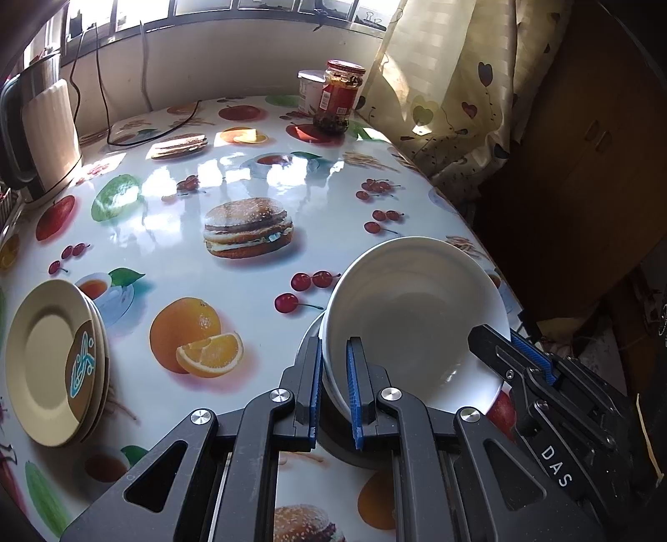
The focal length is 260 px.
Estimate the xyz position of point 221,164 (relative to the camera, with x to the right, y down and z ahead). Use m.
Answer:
(-0.147, -0.153, 0.294)

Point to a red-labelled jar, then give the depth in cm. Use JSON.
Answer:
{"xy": [340, 96], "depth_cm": 33.9}

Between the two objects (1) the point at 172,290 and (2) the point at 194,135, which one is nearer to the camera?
(1) the point at 172,290

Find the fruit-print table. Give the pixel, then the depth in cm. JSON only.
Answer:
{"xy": [250, 167], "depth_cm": 30.3}

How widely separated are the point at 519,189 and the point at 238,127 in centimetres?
93.6

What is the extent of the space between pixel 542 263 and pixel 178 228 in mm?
1060

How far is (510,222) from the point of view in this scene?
31.23 inches

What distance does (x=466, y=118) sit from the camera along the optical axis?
498mm

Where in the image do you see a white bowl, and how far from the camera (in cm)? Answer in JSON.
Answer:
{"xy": [417, 317], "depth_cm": 15.9}

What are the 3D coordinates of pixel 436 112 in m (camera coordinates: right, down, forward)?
(0.232, -0.372, 0.445)

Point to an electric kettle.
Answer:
(46, 125)

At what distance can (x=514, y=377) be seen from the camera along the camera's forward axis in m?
0.097

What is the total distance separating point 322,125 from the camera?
390mm

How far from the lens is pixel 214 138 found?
32.8 centimetres

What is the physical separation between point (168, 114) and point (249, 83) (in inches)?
8.04

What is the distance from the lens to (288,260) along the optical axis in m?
0.240

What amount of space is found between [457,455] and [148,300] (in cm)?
23.7

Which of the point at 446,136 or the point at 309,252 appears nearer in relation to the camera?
the point at 309,252

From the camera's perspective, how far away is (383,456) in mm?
133

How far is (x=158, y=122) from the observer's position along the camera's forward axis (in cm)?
33.5

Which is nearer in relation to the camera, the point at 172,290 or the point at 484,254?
the point at 172,290
